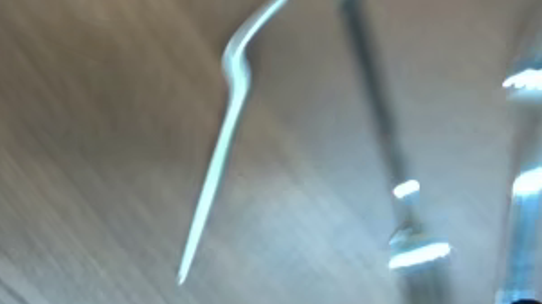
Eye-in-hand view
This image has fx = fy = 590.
> Please tell me the depth of the surface at (166, 49) as seen from the camera. Answer in cm.
31.4
> Using depth, how far is the surface at (535, 157) from the surface at (22, 134)? Answer in cm.
28.2
> Determine whether the surface at (535, 157) is located at a distance greater than 17 cm from the camera. Reply YES or NO.
YES.
> Find the depth of the surface at (22, 134). Answer in cm.
31.3
> Estimate the real-world distance between the surface at (171, 207) and the surface at (6, 299). Answer in cm.
10.6
> Range to the surface at (171, 207)? Answer in cm.
32.2
> I'm checking: the surface at (6, 299) further than 20 cm from the camera? Reply YES or NO.
YES.
